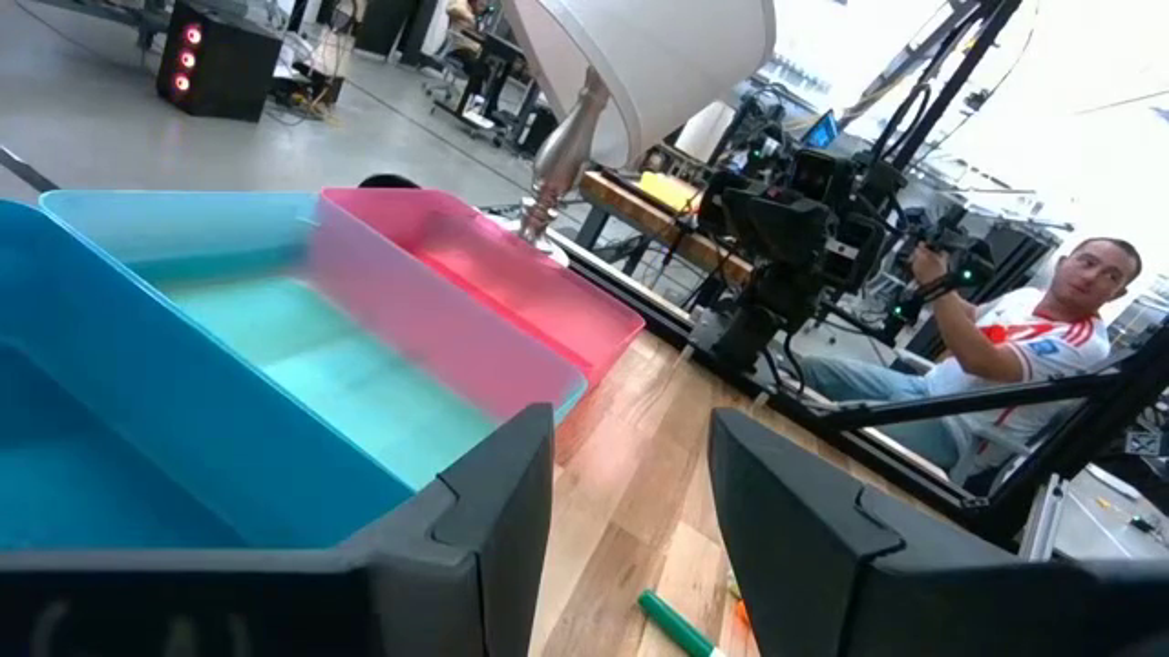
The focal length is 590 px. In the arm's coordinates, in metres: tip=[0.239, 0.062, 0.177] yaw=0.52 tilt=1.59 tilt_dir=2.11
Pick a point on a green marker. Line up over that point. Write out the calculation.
Green marker: at (667, 619)
Going straight down, the gripper lands: below the image
Gap right in the image ≈ 0.120 m
Gap up in the image ≈ 0.159 m
Image right, in the arm's axes = (cos(yaw), sin(yaw)) = (cos(0.52), sin(0.52)) = (0.868, 0.497)
Image up, in the arm's axes = (-sin(yaw), cos(yaw)) = (-0.497, 0.868)
Move = gap right × image right + gap up × image up = 0.120 × (0.868, 0.497) + 0.159 × (-0.497, 0.868) = (0.025, 0.198) m
New position = tip + move = (0.239, 0.062) + (0.025, 0.198) = (0.264, 0.260) m
Length of the move = √(0.025² + 0.198²) = 0.200 m
Lined up already (within 0.02 m)? 0.200 ≥ 0.02, so no
